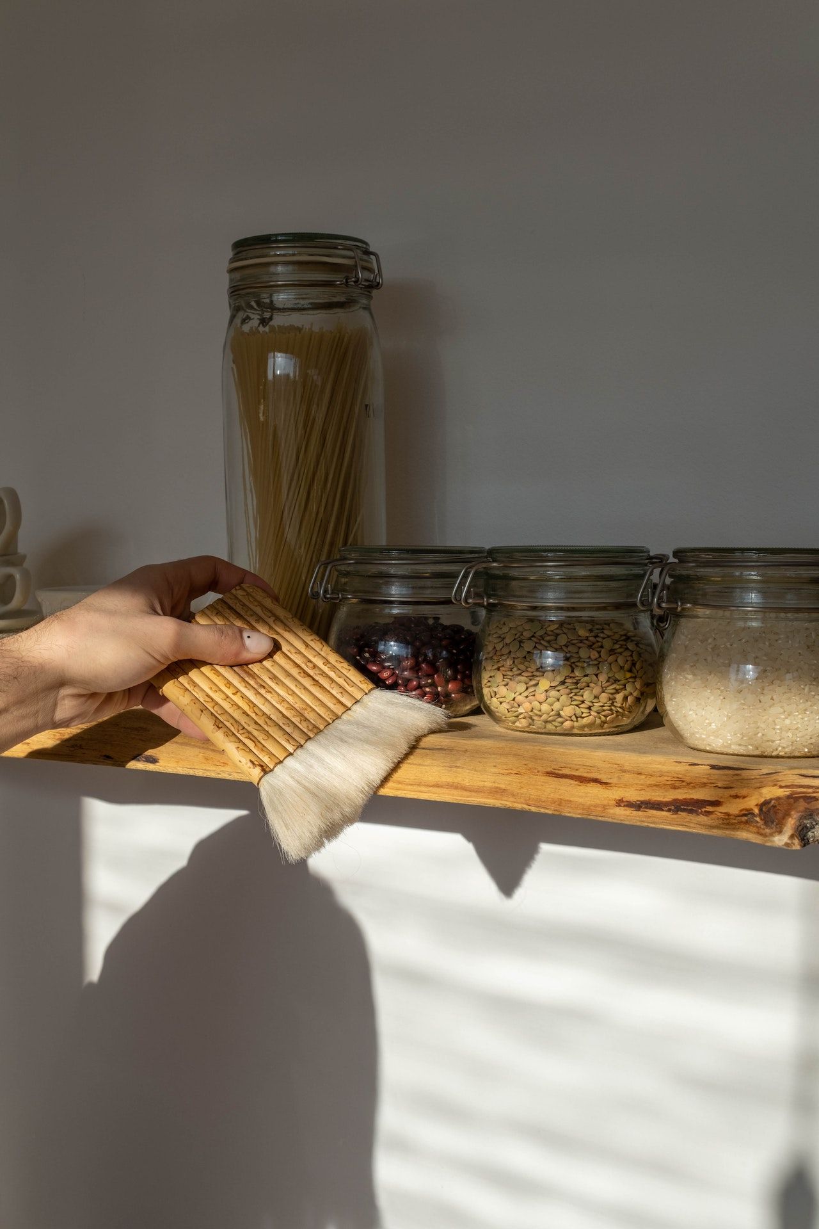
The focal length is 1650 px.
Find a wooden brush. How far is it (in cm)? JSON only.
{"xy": [296, 722], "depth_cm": 103.2}
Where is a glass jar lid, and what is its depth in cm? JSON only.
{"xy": [561, 578], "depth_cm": 101.6}
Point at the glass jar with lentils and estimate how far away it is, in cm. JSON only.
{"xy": [565, 637], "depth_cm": 100.6}
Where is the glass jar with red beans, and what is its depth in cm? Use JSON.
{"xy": [404, 619], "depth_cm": 108.2}
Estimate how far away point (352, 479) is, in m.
1.148
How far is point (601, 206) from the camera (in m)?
1.171
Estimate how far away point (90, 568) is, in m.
1.424
